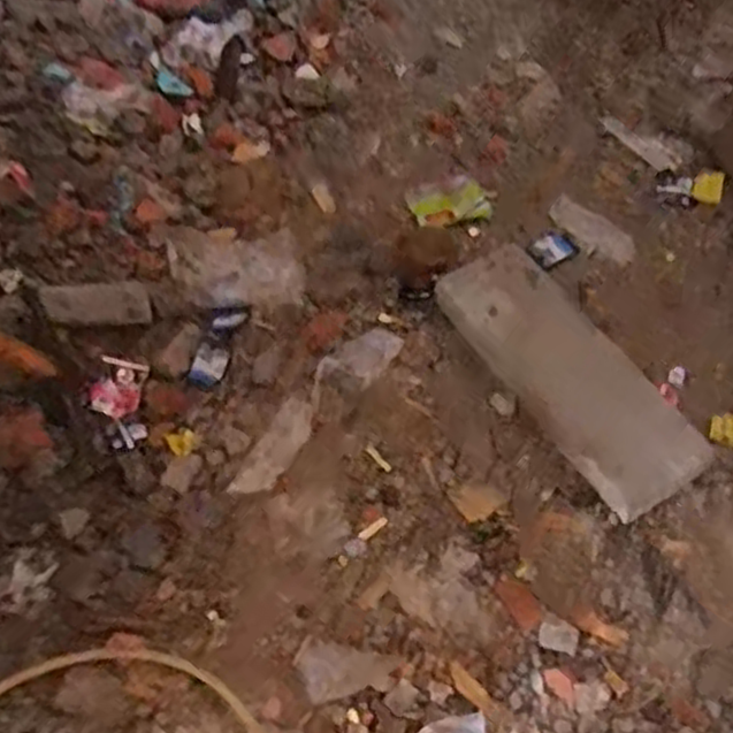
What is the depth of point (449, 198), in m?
1.855
